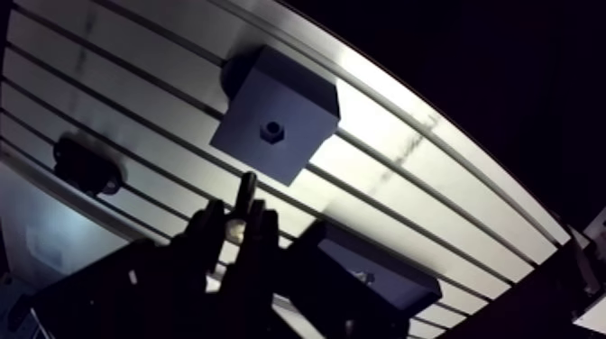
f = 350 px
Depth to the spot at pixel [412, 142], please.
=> 0.331 metres
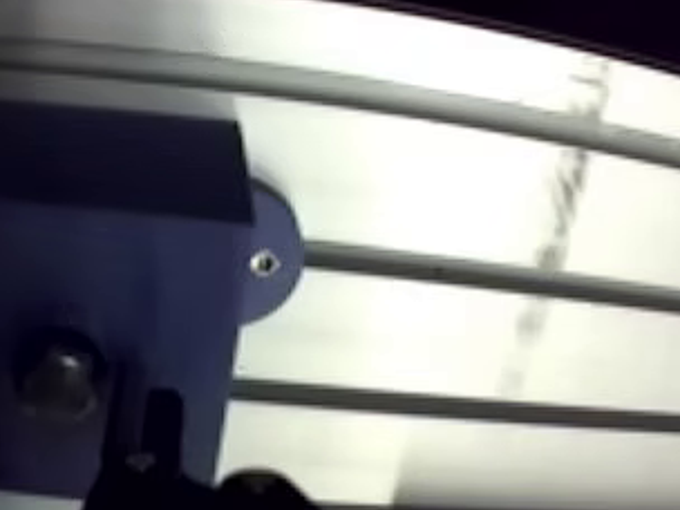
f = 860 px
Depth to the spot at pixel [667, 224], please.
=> 0.265 metres
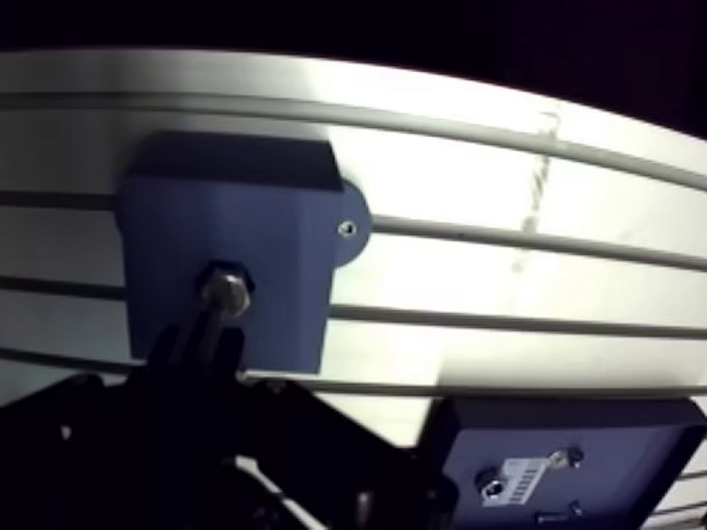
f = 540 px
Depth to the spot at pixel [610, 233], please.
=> 0.270 metres
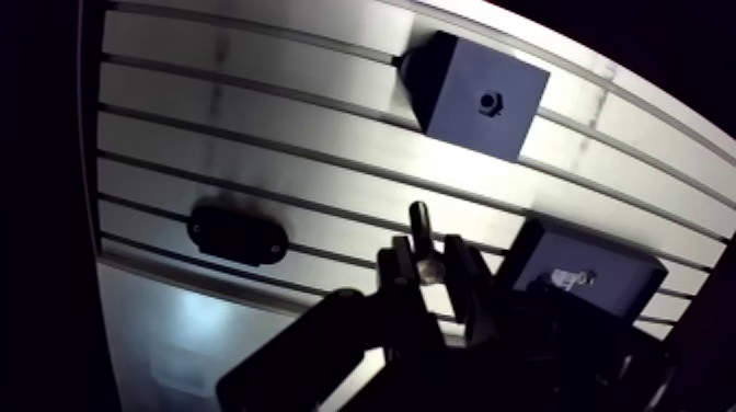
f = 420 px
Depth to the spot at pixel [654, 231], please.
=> 0.407 metres
